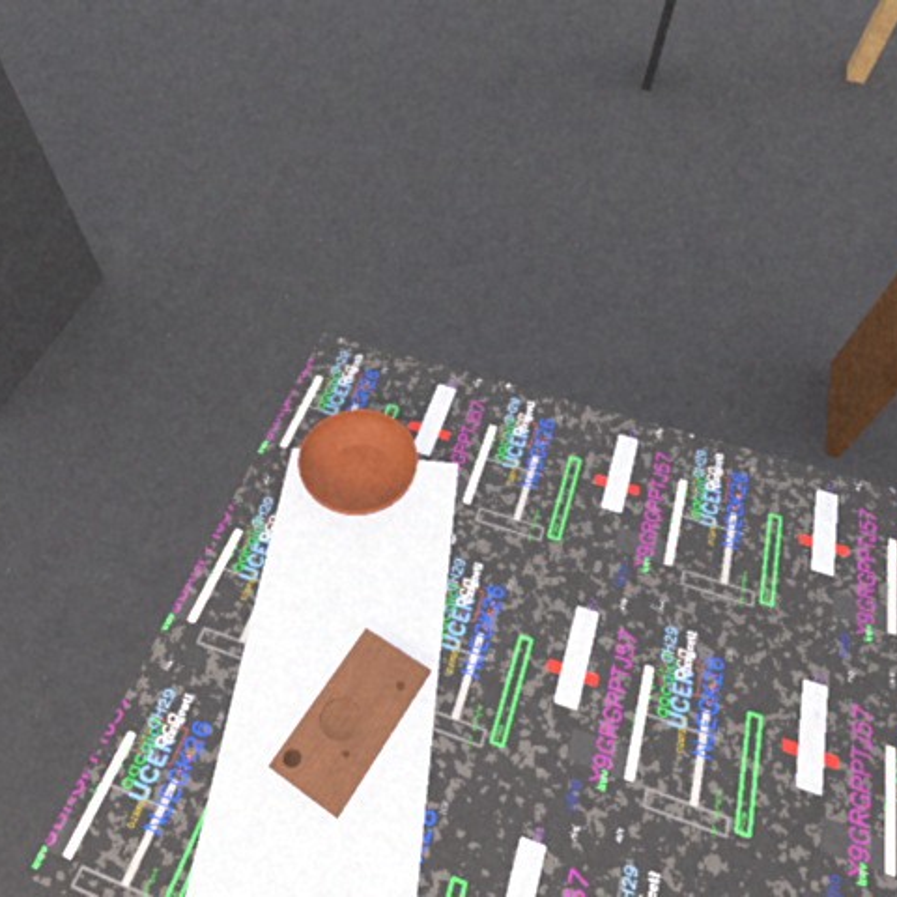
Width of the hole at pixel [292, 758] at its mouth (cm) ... 1.9
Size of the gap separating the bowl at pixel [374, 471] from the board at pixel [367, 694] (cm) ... 12.9
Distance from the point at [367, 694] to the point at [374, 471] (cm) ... 27.4
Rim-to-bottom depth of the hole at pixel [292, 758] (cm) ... 1.2
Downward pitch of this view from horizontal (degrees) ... 57
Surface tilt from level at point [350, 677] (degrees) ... 0
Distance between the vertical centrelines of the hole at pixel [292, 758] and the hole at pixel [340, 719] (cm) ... 6.0
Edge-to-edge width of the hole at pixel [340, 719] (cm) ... 4.3
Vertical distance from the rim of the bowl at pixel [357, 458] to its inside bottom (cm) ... 3.4
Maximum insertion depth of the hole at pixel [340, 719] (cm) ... 0.5
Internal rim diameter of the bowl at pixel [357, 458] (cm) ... 14.1
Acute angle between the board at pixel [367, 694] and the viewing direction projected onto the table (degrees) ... 28
